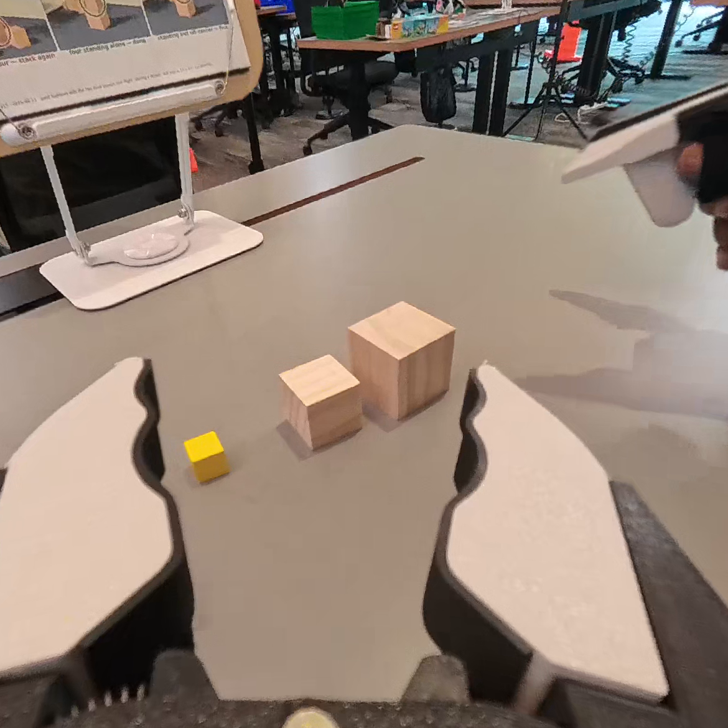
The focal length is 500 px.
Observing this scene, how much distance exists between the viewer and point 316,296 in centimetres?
48.0

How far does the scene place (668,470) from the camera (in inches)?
11.91

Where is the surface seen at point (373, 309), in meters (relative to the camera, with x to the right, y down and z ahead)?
(0.004, -0.046, 0.457)

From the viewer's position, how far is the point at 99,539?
69 mm

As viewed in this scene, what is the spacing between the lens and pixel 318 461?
31.1cm

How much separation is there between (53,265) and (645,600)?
2.113ft

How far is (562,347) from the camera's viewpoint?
1.317 ft

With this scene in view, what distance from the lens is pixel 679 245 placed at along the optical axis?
533 millimetres

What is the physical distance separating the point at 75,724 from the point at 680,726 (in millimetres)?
65

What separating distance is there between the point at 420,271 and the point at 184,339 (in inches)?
9.39

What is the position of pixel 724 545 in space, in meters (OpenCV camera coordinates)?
(0.176, 0.092, 0.263)

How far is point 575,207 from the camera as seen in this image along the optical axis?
0.626m

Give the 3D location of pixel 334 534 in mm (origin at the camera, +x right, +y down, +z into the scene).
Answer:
(-18, 94, 268)

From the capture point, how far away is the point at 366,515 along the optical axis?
0.278 meters

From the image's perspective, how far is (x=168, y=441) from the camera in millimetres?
326
